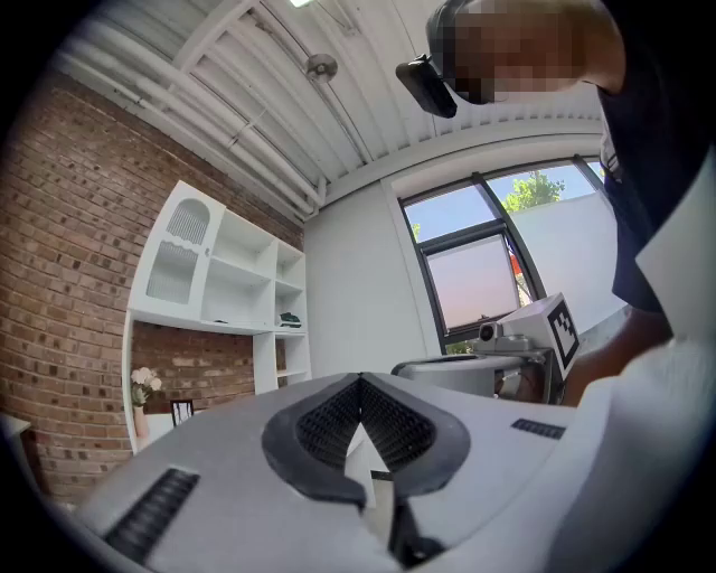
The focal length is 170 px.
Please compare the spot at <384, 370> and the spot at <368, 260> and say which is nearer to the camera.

the spot at <384, 370>

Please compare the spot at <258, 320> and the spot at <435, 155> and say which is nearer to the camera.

the spot at <258, 320>

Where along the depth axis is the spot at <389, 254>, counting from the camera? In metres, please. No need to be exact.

about 1.4 meters

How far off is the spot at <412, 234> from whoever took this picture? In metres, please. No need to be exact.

about 1.5 meters

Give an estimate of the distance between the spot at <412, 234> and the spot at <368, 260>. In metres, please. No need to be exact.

about 0.5 meters

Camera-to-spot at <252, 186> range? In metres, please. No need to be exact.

about 1.4 meters

